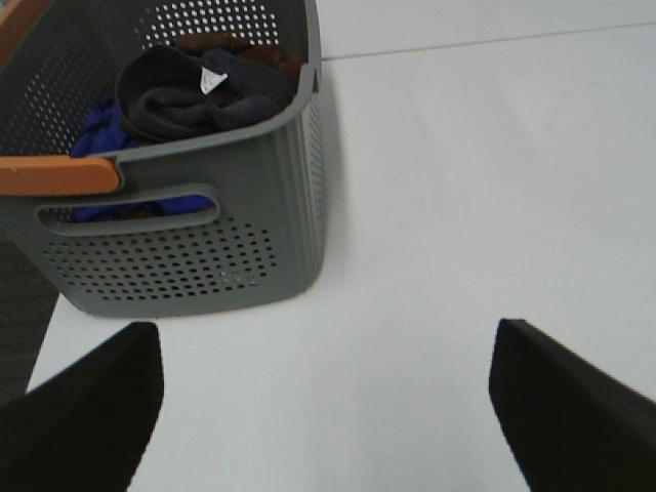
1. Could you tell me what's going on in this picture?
A grey plastic basket with orange parts sits on a white surface, holding crumpled cloth in dark grey, blue and brown. The rest of the surface is clear, and two black gripper fingers reach in from the bottom corners without holding anything.
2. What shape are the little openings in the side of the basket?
Small and round
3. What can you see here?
I can see a container with fabric items inside, a table, and two dark gripper fingers.
4. ok so the grey plastic basket near <205, 236> and the blue cloth near <103, 128>, which one is further away from the camera in this shot
The blue cloth is deeper.
